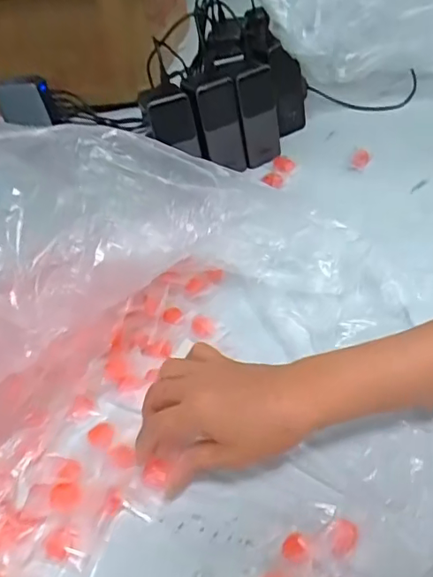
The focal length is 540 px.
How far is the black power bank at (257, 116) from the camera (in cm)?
74.3
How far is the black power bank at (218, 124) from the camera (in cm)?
72.7
